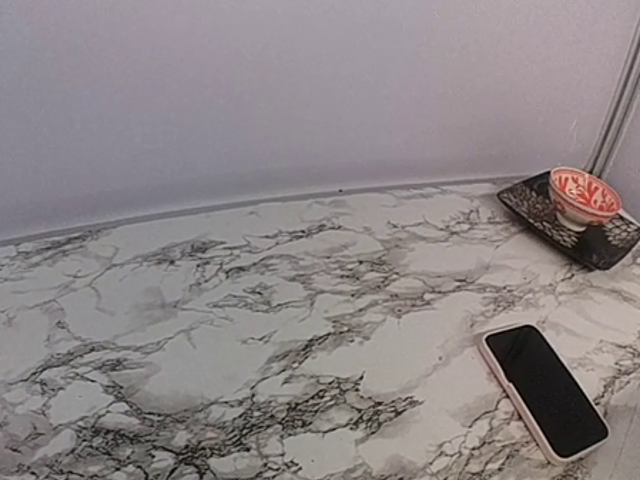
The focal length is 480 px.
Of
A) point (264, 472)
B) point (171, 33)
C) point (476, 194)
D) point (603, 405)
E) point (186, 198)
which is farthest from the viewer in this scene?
point (476, 194)

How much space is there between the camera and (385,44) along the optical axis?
56.9 centimetres

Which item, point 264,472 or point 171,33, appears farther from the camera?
point 171,33

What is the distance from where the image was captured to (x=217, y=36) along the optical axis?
1.615 feet

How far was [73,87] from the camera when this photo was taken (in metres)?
0.46

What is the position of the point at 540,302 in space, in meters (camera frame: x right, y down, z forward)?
(0.253, 0.068, 0.508)

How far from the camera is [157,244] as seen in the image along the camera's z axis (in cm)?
52.0

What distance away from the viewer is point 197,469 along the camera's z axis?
1.046 ft

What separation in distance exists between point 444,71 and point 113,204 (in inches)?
18.39

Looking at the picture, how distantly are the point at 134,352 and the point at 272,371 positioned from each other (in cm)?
12.6

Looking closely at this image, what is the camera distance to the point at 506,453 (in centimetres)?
35.1

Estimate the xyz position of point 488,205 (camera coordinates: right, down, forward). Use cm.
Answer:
(24.1, -5.2, 66.3)

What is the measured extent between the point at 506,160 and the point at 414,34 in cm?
29.5

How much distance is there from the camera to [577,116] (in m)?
0.76

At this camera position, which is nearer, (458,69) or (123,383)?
(123,383)

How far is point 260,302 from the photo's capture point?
0.47m

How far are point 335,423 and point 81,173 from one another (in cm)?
40.6

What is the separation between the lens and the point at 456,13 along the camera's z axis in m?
0.57

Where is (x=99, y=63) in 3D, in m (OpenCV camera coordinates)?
(-0.235, -0.194, 0.459)

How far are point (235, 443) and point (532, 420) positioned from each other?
9.86 inches

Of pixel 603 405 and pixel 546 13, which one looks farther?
pixel 546 13

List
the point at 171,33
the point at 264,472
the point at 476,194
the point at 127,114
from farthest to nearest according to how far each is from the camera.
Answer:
the point at 476,194, the point at 127,114, the point at 171,33, the point at 264,472

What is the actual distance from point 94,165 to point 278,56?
0.25 meters
